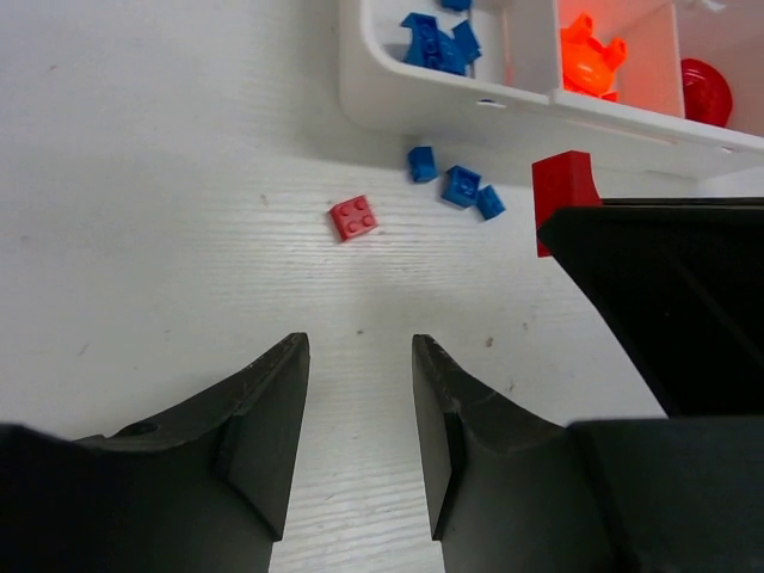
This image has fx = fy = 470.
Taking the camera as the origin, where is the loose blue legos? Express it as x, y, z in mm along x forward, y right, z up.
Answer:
(232, 37, 54)
